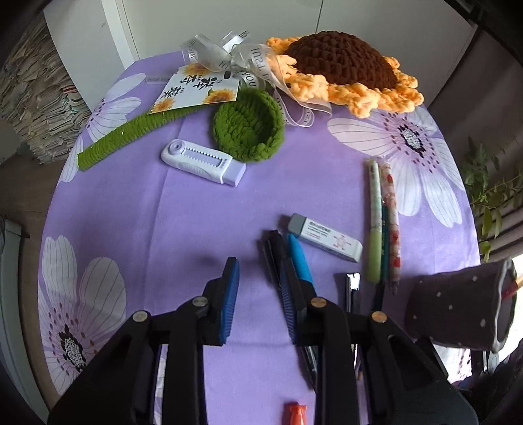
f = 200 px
Planning a pinch grasp on the white correction tape @ (202,161): how wide is it, in inches?
1.0 inches
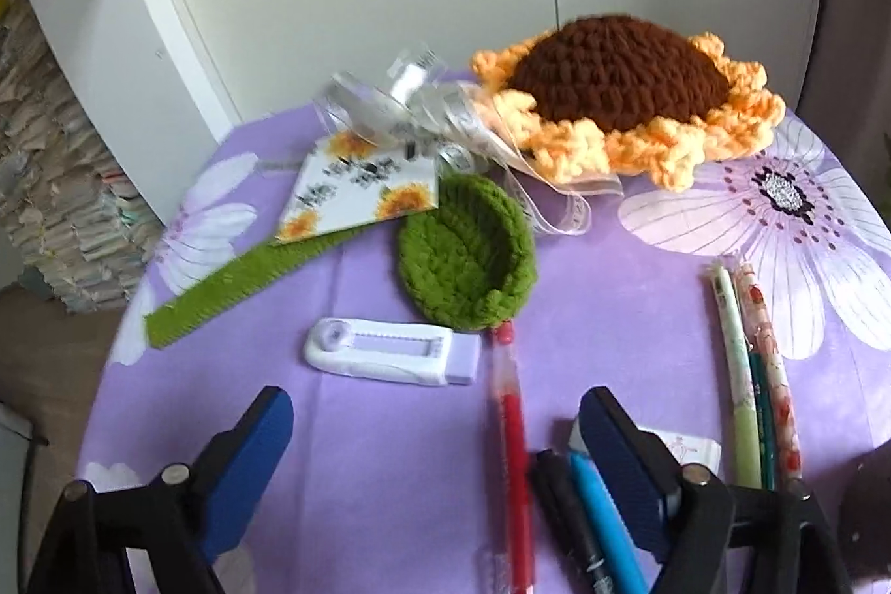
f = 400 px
Planning a pinch grasp on the white corrector @ (391,357): how wide is it?
(1) 1.0 inches
(2) 2.1 inches
(1)
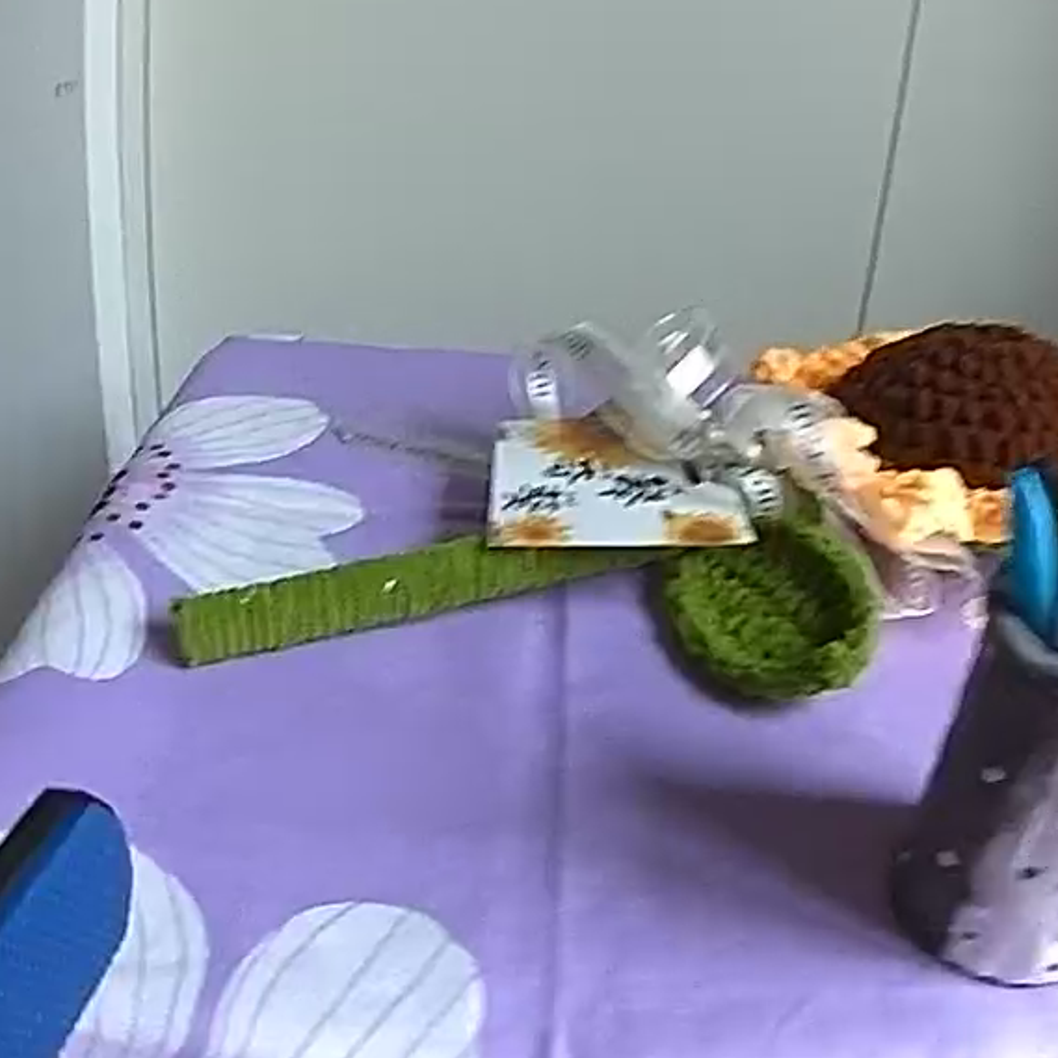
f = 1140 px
Planning a pinch grasp on the green crochet leaf @ (774,610): how wide is it?
(1) 5.6 inches
(2) 0.7 inches
(3) 2.8 inches
(4) 1.4 inches
(3)
